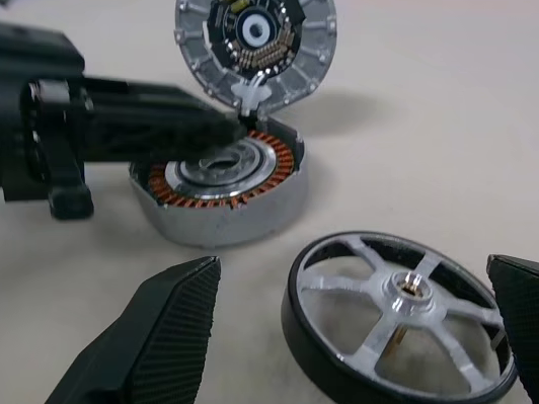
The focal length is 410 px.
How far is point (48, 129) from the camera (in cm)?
14.3
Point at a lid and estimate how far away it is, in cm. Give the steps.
Position in the image: (256, 41)
Opposite edges: (180, 48), (334, 48)
Size in pixels = 334 − 180 = 154 px
Physical size ≈ 8.9 cm
Depth = focal length × physical size / size in pixels = 410 × 8.9 / 154 = 23.7 cm
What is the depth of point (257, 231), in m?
0.20
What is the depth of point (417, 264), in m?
0.18
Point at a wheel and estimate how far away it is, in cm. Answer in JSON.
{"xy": [418, 292], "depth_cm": 14.6}
